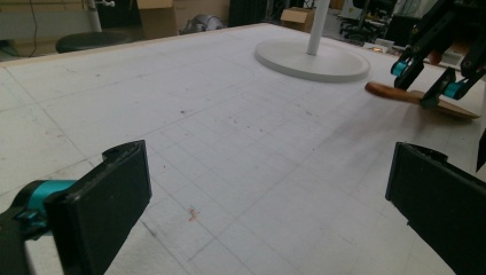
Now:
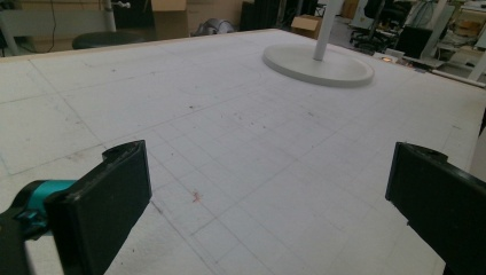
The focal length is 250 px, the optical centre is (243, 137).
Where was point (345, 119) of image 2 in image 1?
[345, 117]
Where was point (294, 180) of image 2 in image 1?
[296, 188]
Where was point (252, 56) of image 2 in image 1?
[244, 53]
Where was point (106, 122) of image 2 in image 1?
[90, 133]
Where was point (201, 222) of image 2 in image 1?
[199, 244]
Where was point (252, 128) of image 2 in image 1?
[249, 132]
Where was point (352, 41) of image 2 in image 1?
[342, 32]
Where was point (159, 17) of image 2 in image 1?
[146, 15]
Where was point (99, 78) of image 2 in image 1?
[82, 84]
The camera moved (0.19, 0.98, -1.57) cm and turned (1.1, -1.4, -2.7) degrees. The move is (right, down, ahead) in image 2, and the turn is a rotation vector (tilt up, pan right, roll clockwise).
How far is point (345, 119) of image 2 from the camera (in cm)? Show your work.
In image 1: (345, 117)
Lens distortion: small
Without the rotation = (345, 117) rotated by (-1.1, 1.4, 2.7) degrees = (353, 127)
Disparity in x = 353 - 345 = 8 px, too small to triangulate
Estimated depth: about 31.2 cm
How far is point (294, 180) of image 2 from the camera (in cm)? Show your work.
In image 1: (296, 188)
Lens distortion: small
Without the rotation = (296, 188) rotated by (-1.1, 1.4, 2.7) degrees = (300, 196)
Disparity in y = 196 - 180 = 16 px
Pixels from centre = 196 - 137 = 59 px
Depth = (focal length * move down - pixels from centre * move ahead) / disparity = (250 * 0.98 - 59 * (-1.57)) / 16 = (245 - (-92.63)) / 16 = 337.63 / 16 = 21.1 cm
